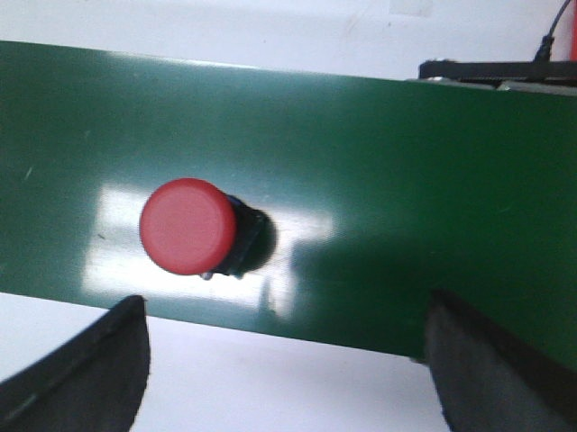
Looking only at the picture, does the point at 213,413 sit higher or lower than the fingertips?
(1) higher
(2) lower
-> (2) lower
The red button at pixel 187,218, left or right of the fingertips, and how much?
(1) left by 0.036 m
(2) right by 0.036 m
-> (1) left by 0.036 m
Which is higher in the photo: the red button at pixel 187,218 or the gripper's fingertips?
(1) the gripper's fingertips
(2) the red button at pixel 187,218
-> (2) the red button at pixel 187,218
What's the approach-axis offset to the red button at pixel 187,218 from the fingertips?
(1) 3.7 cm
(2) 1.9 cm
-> (1) 3.7 cm
